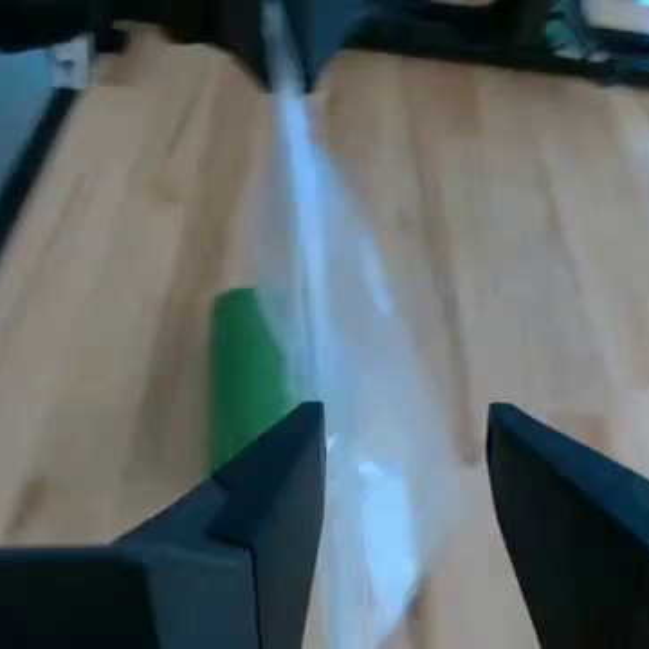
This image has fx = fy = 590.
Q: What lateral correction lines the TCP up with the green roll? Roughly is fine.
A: left 0.06 m
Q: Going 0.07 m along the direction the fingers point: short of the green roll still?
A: yes
